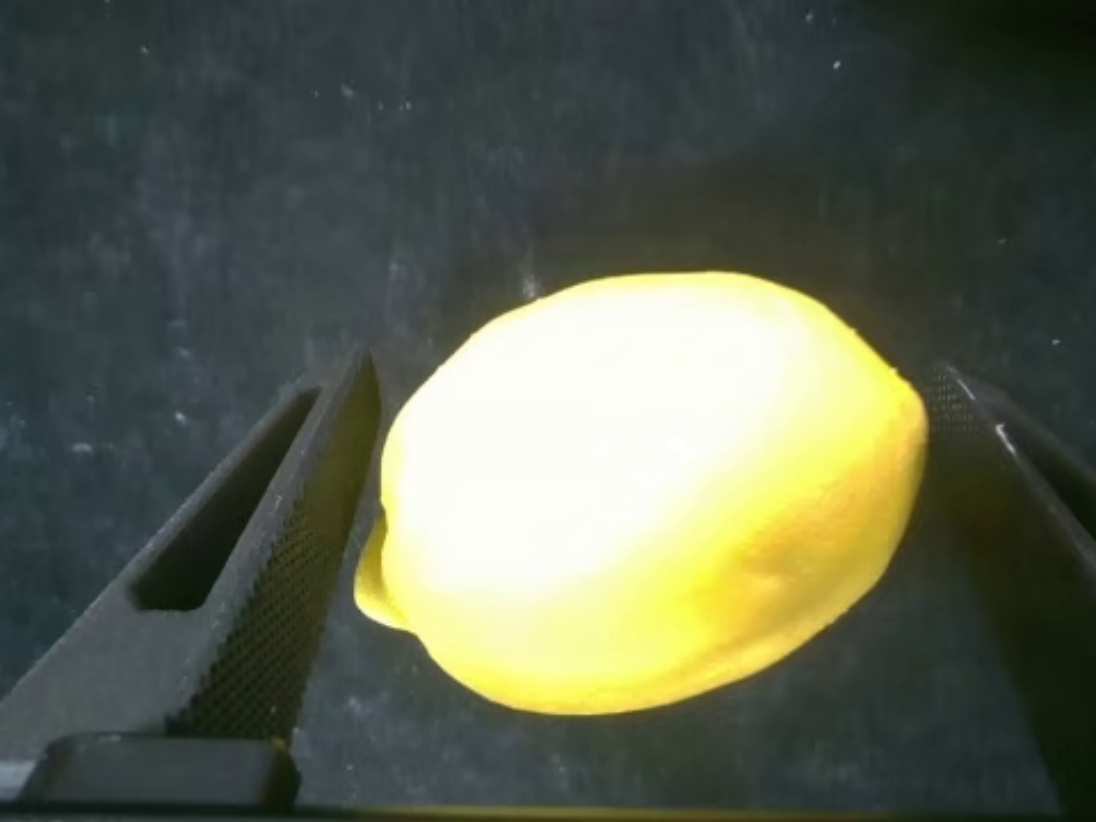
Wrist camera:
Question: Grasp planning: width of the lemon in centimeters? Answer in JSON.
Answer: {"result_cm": 7.3}

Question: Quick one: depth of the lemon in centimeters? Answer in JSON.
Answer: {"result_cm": 9.4}

